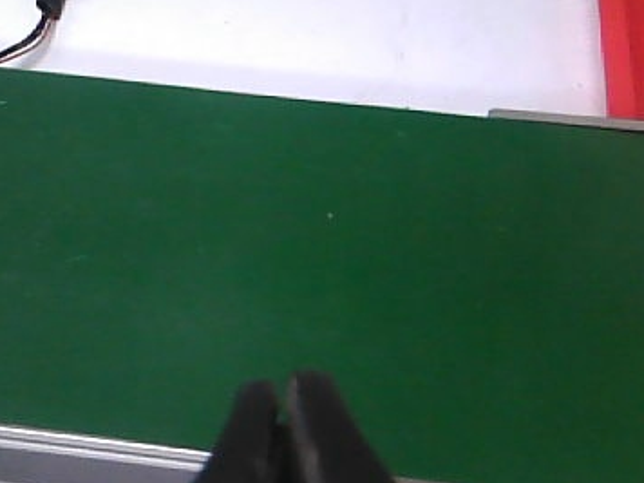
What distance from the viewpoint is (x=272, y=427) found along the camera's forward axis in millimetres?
99

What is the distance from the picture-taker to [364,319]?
1.028 ft

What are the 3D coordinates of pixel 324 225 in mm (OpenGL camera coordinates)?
(1, 6, -331)

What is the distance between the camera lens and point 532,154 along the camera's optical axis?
1.147 feet

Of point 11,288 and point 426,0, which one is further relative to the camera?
point 426,0

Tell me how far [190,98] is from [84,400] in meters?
0.129

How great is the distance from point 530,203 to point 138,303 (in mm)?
150

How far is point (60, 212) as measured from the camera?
32.8cm

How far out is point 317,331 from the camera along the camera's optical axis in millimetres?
310

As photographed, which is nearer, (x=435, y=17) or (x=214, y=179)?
(x=214, y=179)

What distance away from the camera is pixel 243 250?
324mm

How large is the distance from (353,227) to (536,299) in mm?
69

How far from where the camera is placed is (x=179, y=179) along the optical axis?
33.7 cm

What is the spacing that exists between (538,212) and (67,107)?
188 millimetres

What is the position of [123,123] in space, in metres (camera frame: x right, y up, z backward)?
(-0.079, 0.047, -0.348)

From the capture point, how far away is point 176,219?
0.329 metres

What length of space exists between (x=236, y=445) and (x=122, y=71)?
382mm

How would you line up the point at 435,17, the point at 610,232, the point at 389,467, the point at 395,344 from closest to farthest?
the point at 389,467 → the point at 395,344 → the point at 610,232 → the point at 435,17

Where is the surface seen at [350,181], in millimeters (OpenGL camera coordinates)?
(11, 23, -340)

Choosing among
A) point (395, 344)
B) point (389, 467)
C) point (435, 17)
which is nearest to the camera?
point (389, 467)

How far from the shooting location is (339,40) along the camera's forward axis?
466mm
